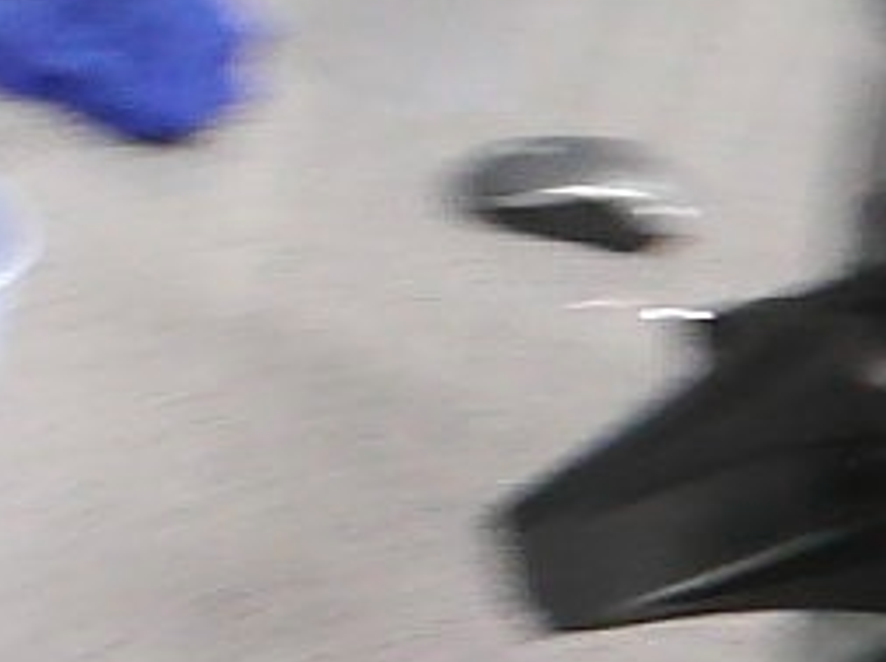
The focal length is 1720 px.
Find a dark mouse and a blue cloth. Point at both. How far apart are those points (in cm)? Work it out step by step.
Dark mouse: pixel (604, 190), depth: about 74.3 cm
Blue cloth: pixel (134, 47), depth: about 76.1 cm
Difference across the image: about 21.3 cm
Depth difference = 76.1 - 74.3 = 1.8 cm
Total distance = sqrt(difference across the image^2 + depth difference^2) = sqrt(21.3^2 + 1.8^2) = 21.4 cm
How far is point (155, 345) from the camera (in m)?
0.616
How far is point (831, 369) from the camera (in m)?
0.320
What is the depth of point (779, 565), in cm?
31.5
